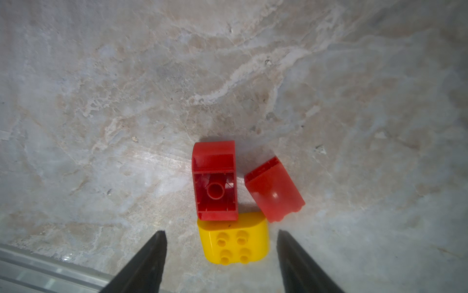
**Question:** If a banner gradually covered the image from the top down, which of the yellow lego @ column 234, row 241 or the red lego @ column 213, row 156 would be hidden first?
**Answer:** the red lego

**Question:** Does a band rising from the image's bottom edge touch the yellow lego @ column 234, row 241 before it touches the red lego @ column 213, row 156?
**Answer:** yes

